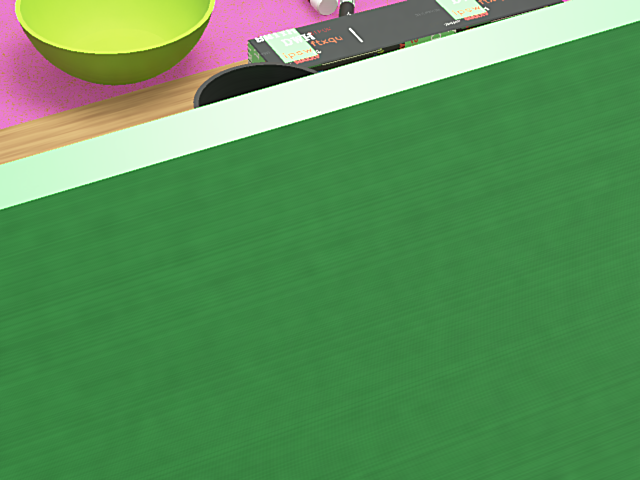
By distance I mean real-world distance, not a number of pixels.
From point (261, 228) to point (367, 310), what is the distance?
0.056 m

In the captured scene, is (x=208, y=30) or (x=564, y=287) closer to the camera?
(x=564, y=287)

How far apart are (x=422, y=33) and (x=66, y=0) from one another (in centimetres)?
24.9

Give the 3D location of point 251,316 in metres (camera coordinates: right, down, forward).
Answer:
(-0.020, 0.023, 0.694)

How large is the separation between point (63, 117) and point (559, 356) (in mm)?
770

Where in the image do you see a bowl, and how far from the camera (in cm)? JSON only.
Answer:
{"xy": [114, 34], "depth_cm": 156.6}

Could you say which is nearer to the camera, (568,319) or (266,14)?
(568,319)

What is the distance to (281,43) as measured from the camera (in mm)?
1481

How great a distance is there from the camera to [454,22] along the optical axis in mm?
1501

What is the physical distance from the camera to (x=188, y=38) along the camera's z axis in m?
1.489

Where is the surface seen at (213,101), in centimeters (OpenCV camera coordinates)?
(-6.3, -8.1, 136.6)

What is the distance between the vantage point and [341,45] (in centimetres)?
147.9

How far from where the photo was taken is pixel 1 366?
2.159 feet

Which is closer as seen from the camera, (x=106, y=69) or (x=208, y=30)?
(x=106, y=69)

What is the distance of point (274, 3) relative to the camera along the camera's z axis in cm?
160.7

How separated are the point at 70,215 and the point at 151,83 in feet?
2.917

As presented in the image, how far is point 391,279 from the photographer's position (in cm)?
71.4

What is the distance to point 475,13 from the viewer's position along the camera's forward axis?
1.510m
